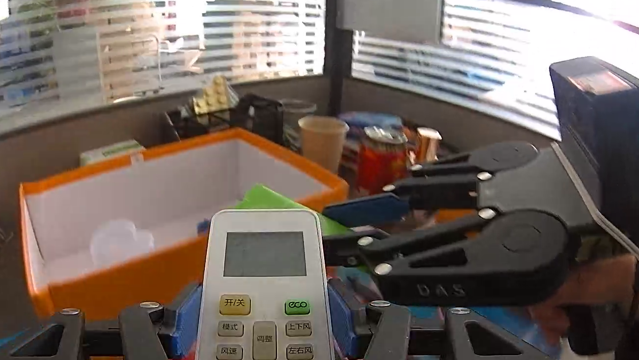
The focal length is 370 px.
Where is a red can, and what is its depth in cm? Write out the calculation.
Location: (382, 164)
Edges: (358, 158), (407, 162)
Span in pixels = √((407 - 358)² + (162 - 158)²) = 49 px
True span ≈ 6.3 cm
Distance = focal length · true span / span in pixels = 370 · 6.3 / 49 = 47.6 cm
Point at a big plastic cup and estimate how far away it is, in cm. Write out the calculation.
Location: (322, 135)
Edges: (300, 136), (343, 147)
Span in pixels = √((343 - 300)² + (147 - 136)²) = 44 px
True span ≈ 6.6 cm
Distance = focal length · true span / span in pixels = 370 · 6.6 / 44 = 55.5 cm
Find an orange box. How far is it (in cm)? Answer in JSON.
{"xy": [167, 189], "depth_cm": 44.8}
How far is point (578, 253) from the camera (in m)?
0.114
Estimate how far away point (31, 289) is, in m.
0.200
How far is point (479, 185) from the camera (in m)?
0.183
